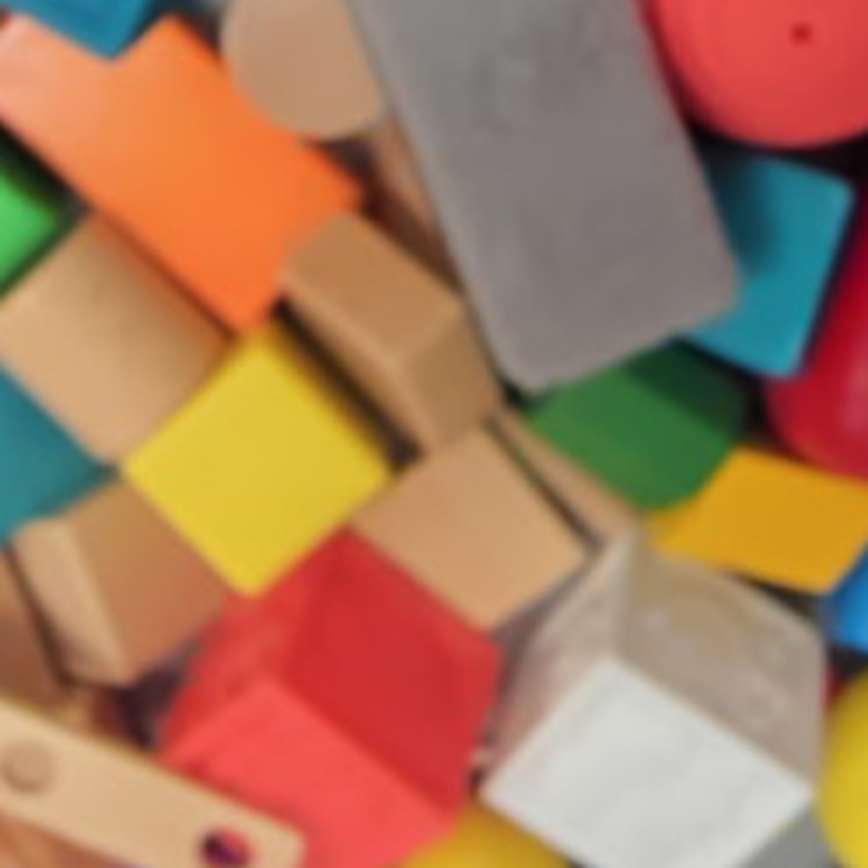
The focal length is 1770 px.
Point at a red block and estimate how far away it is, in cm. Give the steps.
Location: (334, 701)
Endpoints: (241, 604), (447, 832)
Apparent size = sqrt((447 - 241)^2 + (832 - 604)^2) = 307 px
Real size: about 7.3 cm
Depth = focal length * real size / apparent size = 1770 * 7.3 / 307 = 42.1 cm
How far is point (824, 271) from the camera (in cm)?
37.3
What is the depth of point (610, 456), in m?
0.41
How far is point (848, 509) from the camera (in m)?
0.41
